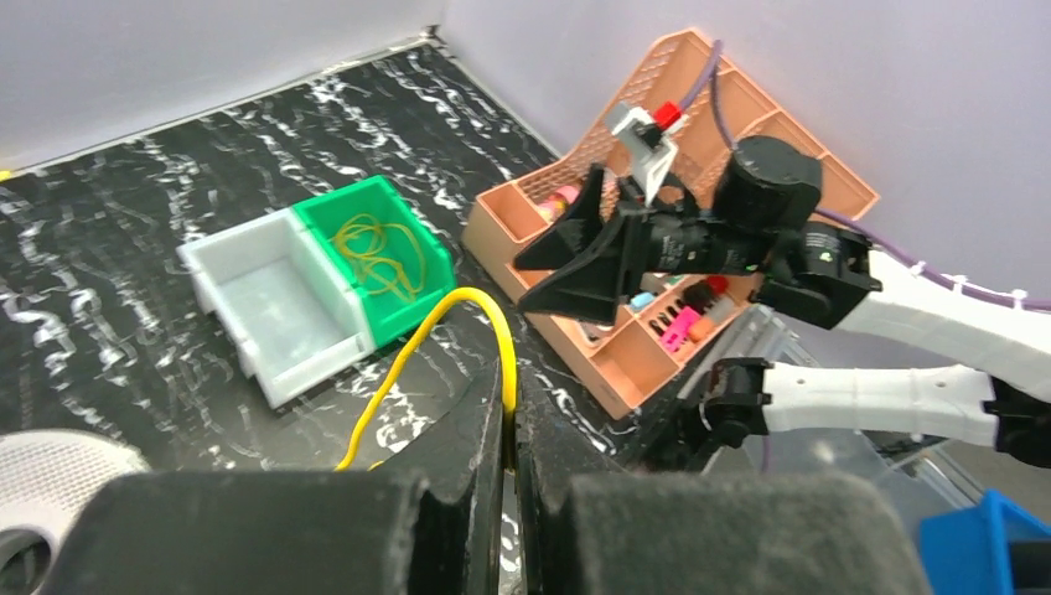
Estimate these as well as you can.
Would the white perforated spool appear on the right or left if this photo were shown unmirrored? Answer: Left
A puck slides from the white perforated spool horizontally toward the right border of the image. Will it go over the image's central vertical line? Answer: Yes
